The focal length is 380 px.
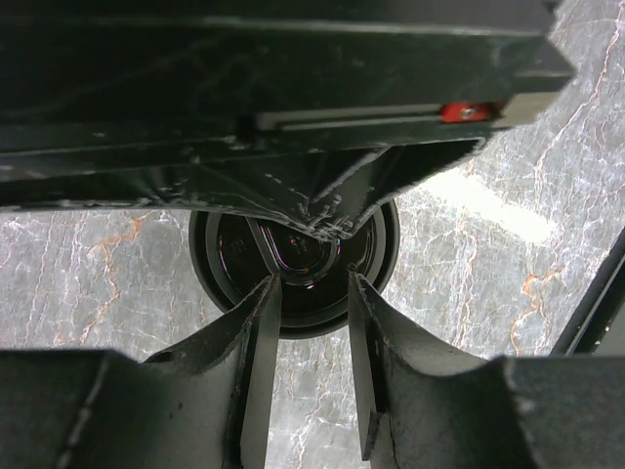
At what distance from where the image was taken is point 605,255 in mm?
261

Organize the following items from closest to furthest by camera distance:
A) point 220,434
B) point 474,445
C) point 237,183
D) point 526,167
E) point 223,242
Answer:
point 474,445 → point 220,434 → point 237,183 → point 223,242 → point 526,167

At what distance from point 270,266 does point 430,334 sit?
0.262 feet

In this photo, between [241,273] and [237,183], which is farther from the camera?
[241,273]

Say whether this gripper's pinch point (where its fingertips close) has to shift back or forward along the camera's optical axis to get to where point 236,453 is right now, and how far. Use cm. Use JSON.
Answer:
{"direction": "back", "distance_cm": 7.5}

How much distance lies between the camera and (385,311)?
0.341 feet

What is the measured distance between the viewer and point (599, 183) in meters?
0.256

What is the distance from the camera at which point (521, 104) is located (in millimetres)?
56

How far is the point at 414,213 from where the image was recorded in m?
0.257

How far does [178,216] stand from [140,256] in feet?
0.126

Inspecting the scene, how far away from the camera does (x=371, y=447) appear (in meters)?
0.090

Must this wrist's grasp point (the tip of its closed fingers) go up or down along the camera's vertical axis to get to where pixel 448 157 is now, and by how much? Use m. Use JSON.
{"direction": "up", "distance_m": 0.035}

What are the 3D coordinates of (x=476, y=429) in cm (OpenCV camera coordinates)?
(1.5, 1.9, 3.7)

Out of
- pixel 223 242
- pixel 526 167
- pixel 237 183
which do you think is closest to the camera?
pixel 237 183

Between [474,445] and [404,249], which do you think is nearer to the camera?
[474,445]

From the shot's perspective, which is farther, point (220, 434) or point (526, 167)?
point (526, 167)

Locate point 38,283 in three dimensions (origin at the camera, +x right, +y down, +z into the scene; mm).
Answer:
(-193, 33, 261)

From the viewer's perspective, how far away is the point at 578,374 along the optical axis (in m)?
0.033

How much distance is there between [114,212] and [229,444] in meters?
0.229

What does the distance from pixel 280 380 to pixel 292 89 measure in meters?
0.255

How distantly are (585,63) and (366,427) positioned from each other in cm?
27.7

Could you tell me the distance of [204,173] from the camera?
0.073 m

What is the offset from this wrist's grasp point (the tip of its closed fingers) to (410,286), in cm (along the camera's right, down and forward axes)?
(6.5, 1.6, 11.3)

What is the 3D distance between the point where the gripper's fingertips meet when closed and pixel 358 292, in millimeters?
33

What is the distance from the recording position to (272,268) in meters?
0.154

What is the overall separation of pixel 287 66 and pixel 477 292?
0.840ft

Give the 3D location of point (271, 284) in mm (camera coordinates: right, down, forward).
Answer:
(-16, 16, 130)
